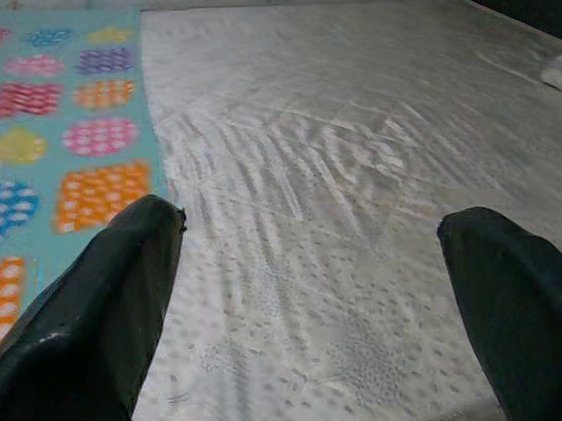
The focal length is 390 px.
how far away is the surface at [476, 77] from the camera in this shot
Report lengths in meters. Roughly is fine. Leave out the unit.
0.98

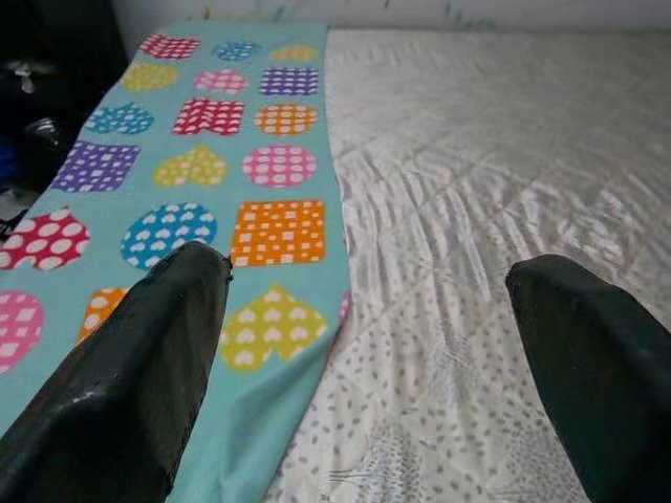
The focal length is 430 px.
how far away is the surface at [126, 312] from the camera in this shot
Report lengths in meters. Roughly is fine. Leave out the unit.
0.07

